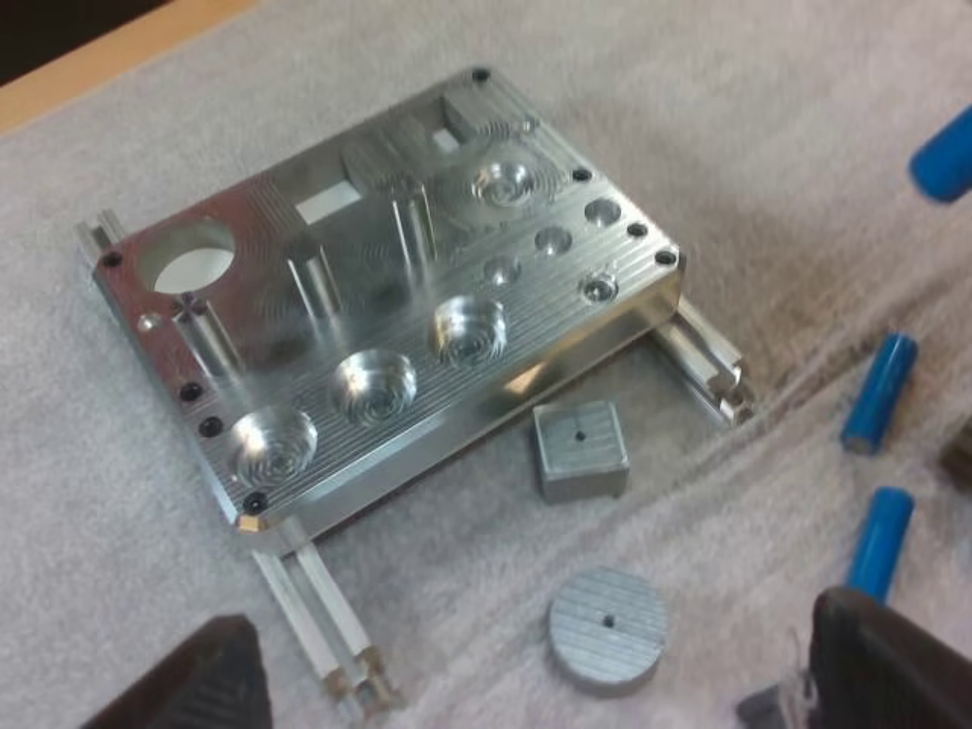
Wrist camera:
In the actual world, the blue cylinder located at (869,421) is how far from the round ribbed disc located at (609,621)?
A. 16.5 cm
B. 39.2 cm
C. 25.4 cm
A
